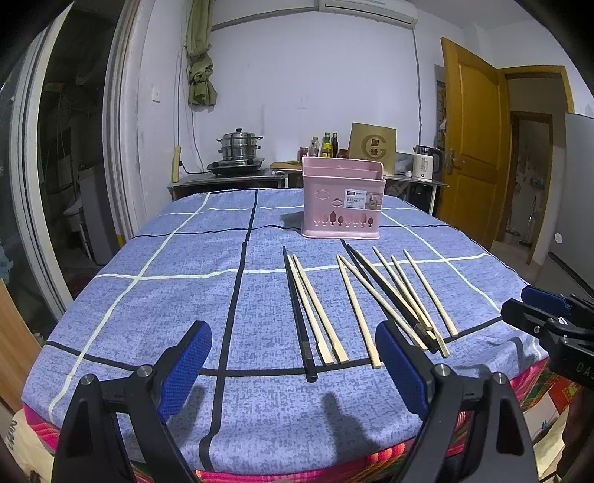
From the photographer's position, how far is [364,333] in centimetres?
20.0

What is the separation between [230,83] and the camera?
1334 millimetres

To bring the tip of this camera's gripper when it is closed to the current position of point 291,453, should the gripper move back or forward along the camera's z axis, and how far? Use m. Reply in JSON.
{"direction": "back", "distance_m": 0.032}

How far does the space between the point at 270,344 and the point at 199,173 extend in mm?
1625

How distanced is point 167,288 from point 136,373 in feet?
0.727

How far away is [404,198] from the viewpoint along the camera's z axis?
161.4 centimetres

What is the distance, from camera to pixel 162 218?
51.5 cm

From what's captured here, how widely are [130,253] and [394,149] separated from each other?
4.611ft

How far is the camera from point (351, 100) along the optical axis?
1.415 meters

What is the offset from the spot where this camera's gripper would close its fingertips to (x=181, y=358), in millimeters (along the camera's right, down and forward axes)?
(-44, 4, -55)

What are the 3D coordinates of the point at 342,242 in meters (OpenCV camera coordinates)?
(0.081, -0.029, 0.381)

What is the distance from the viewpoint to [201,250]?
0.348 meters

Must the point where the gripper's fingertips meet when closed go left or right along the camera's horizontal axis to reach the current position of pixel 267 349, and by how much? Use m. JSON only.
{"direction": "left", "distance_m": 0.023}

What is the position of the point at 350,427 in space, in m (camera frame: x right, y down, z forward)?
(0.037, 0.111, 0.118)

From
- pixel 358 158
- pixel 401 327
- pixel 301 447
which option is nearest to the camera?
pixel 301 447

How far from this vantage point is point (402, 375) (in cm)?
7.5

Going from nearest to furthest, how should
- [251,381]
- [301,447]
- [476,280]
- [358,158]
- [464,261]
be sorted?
[301,447], [251,381], [476,280], [464,261], [358,158]

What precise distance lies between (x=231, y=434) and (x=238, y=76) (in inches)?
78.33

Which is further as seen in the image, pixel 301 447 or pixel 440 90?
pixel 440 90

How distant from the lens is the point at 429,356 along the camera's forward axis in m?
0.171

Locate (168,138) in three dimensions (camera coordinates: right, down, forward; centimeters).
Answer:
(-78.0, -75.1, 111.0)

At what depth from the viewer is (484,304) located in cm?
22.1

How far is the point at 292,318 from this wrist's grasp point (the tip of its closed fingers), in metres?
0.094

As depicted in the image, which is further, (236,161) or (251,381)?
(236,161)

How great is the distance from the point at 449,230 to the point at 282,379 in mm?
503

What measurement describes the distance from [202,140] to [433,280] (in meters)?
1.854

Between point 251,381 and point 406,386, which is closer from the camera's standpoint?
point 406,386
